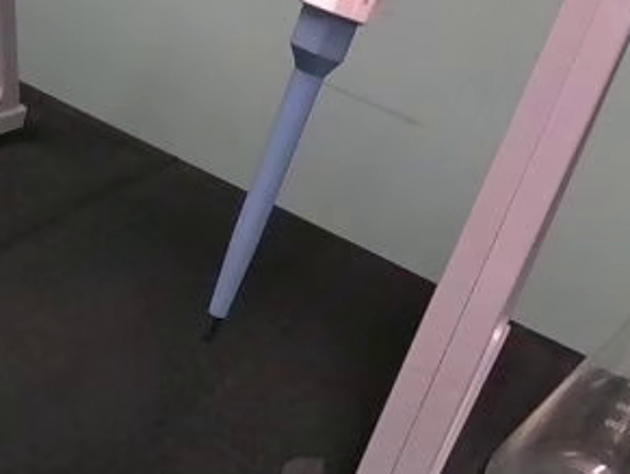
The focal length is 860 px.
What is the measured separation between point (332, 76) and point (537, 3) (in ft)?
0.622

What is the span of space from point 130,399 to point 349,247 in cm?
16.0

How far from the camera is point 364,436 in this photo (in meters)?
0.342

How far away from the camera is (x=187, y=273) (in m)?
0.405

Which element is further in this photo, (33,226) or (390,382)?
(33,226)

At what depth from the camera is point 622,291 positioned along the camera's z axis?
66.2 centimetres

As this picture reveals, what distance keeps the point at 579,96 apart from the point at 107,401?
203mm

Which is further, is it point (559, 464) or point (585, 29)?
point (559, 464)

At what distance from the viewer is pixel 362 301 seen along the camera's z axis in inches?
16.49

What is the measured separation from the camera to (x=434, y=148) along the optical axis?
27.83 inches

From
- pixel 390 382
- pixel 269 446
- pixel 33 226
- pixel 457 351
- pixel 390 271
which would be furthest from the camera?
pixel 390 271

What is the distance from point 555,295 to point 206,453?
17.44 inches

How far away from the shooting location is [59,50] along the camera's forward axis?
2.804ft

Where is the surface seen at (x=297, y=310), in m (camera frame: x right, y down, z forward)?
(-0.007, 0.034, 0.400)

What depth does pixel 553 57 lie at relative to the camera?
0.234 metres

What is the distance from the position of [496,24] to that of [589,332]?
0.263 meters

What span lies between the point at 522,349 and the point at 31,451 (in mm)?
226

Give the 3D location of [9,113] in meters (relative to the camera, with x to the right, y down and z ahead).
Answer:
(-0.156, -0.065, 0.467)

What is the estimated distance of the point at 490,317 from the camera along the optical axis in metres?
0.252

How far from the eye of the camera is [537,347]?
1.377 ft

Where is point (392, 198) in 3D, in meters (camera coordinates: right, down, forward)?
(0.069, -0.034, 0.742)

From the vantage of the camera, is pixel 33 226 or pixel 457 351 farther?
pixel 33 226

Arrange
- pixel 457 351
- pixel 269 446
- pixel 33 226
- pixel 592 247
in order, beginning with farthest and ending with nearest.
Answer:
pixel 592 247
pixel 33 226
pixel 269 446
pixel 457 351
